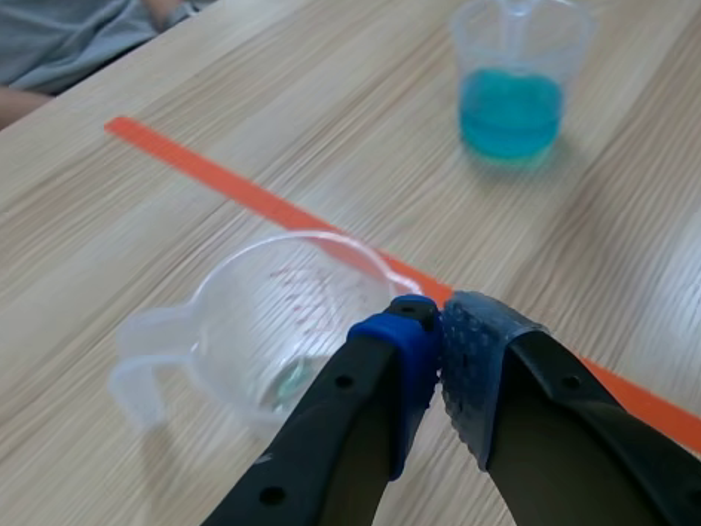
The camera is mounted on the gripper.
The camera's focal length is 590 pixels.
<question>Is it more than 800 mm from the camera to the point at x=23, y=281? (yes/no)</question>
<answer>no</answer>
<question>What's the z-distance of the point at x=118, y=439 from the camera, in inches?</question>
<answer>approx. 12.2 in</answer>
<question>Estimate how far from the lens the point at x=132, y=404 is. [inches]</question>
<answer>approx. 12.7 in</answer>
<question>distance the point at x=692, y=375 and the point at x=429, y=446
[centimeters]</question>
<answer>approx. 15.8 cm</answer>
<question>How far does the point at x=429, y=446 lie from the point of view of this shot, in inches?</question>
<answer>approx. 11.7 in</answer>
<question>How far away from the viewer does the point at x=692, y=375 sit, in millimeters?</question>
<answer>approx. 315 mm</answer>
